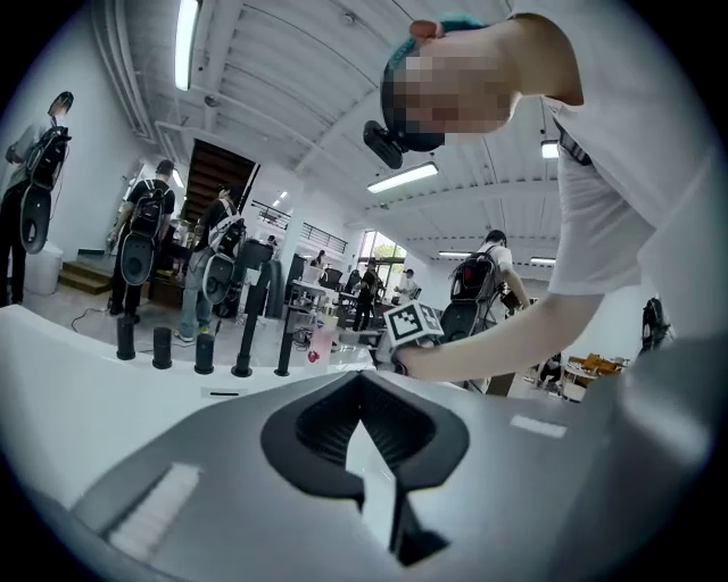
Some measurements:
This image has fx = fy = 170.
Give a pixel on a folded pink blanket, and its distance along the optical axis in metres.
I can't spot any folded pink blanket.

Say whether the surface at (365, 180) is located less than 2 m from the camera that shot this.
no

